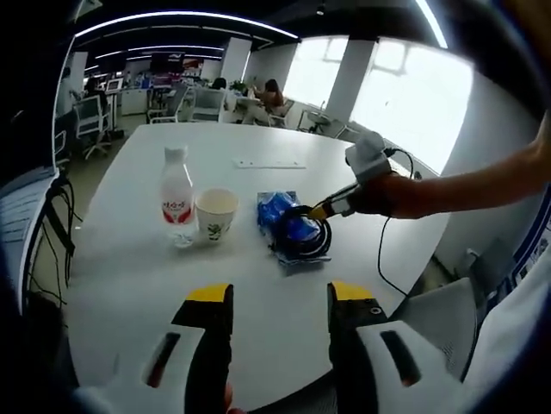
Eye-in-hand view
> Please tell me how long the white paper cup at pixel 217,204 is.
90 mm.
